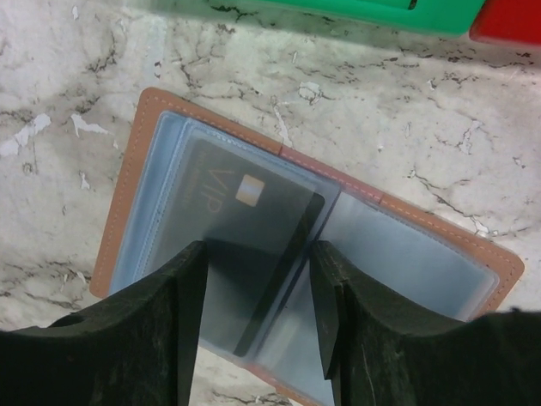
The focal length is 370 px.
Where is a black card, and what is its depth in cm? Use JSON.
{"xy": [240, 208], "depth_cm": 14.9}
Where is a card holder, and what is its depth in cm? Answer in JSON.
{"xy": [275, 200], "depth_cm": 14.5}
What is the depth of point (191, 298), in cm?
11.4
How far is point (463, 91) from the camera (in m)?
0.126
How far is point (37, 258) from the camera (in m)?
0.188
